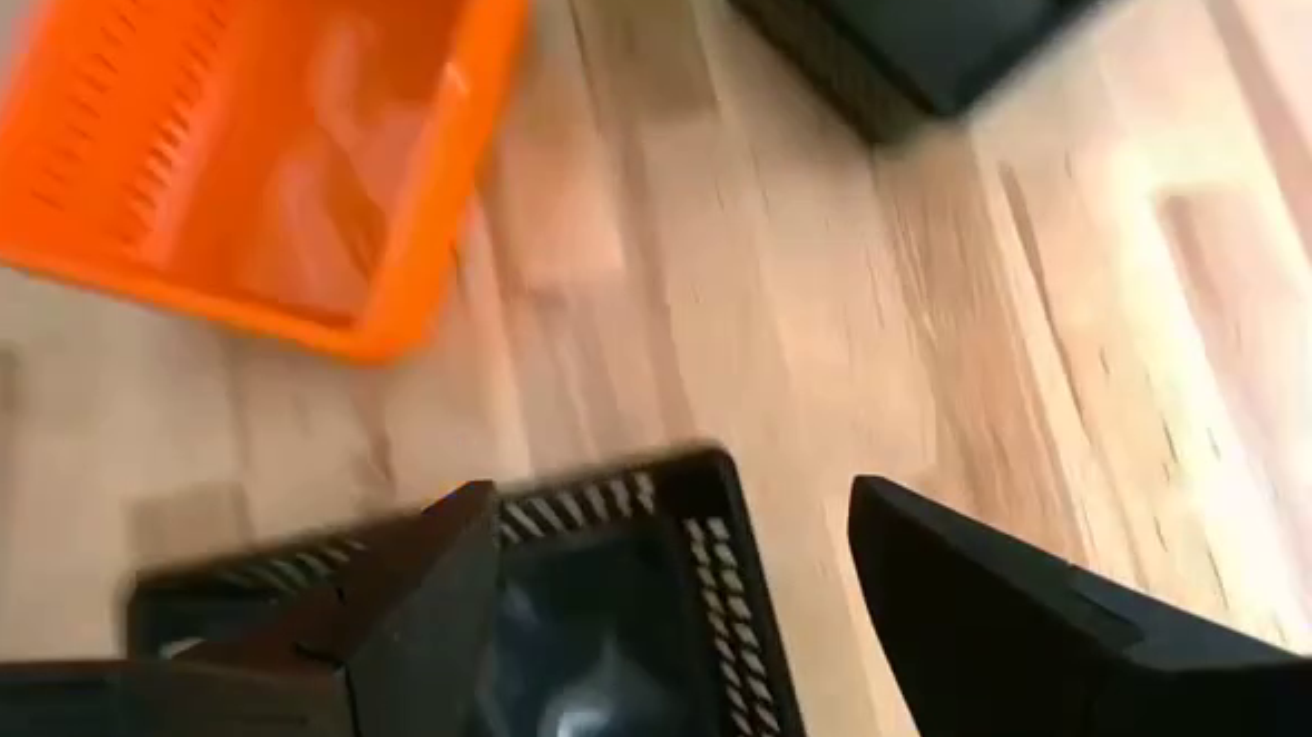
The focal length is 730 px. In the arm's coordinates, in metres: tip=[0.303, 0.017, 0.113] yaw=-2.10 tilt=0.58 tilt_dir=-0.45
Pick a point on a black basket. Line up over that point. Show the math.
Black basket: pixel (635, 640)
Where the gripper would land: (669, 525)
Error right in the image ≈ -0.011 m
Error up in the image ≈ -0.034 m
Image right, in the arm's axes = (cos(yaw), sin(yaw)) = (cos(-2.10), sin(-2.10)) = (-0.505, -0.863)
Image up, in the arm's axes = (-sin(yaw), cos(yaw)) = (0.863, -0.505)
Move = error right × image right + error up × image up = -0.011 × (-0.505, -0.863) + (-0.034) × (0.863, -0.505) = (-0.024, 0.027) m
Target = tip + move = (0.303, 0.017) + (-0.024, 0.027) = (0.279, 0.044) m
Length of the move = √((-0.024)² + 0.027²) = 0.036 m
Lined up to begin with (within 0.02 m)? 0.036 ≥ 0.02, so no
